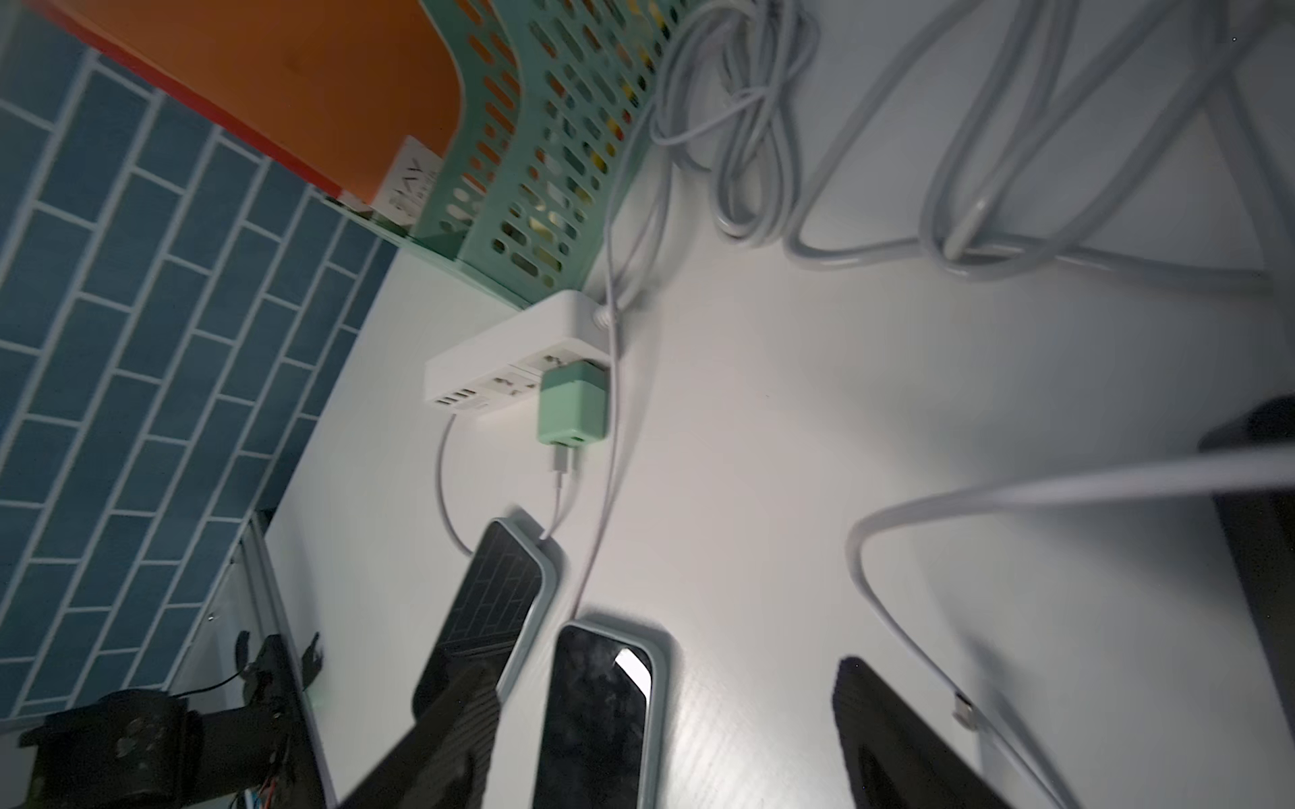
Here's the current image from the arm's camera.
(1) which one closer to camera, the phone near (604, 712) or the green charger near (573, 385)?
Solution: the phone
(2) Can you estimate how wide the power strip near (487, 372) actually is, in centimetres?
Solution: 5.4 centimetres
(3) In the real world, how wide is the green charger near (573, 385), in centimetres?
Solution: 4.2 centimetres
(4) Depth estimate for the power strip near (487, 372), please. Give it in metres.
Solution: 0.298 metres
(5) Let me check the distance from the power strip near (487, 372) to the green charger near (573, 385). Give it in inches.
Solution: 2.5 inches
